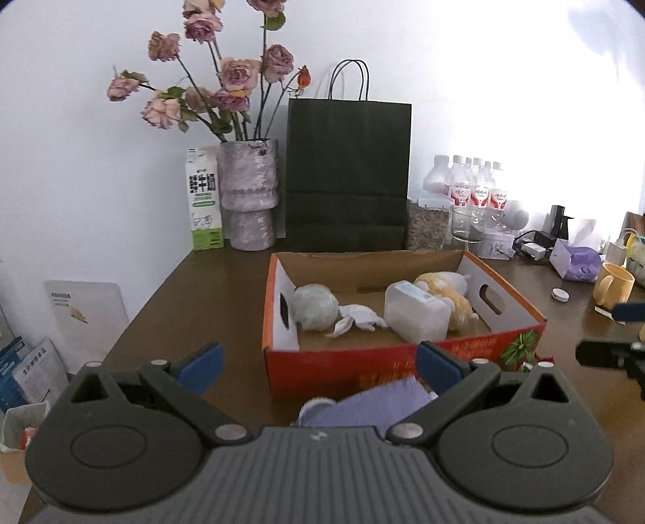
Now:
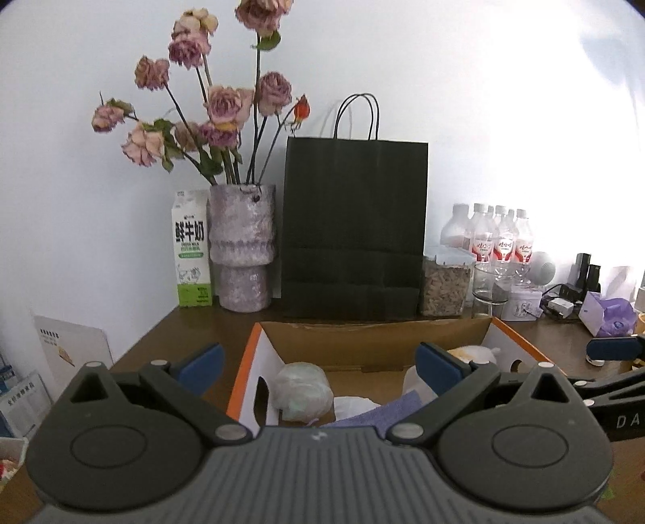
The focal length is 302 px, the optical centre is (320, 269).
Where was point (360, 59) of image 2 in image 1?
[352, 28]
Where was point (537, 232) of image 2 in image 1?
[513, 183]
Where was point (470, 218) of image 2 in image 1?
[450, 167]
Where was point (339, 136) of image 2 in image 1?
[333, 97]
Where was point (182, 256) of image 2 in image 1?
[196, 206]
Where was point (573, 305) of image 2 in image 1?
[545, 250]
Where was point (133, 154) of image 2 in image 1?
[154, 120]
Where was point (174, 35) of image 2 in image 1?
[187, 14]
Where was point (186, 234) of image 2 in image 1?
[199, 185]
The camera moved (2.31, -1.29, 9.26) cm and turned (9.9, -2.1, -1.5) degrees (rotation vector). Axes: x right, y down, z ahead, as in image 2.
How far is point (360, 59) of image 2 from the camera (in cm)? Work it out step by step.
Match in image 1: (352, 28)
Lens distortion: too large to triangulate
Estimated depth: about 52.8 cm
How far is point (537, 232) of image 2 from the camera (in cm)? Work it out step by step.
Match in image 1: (513, 183)
Lens distortion: too large to triangulate
Estimated depth: about 60.8 cm
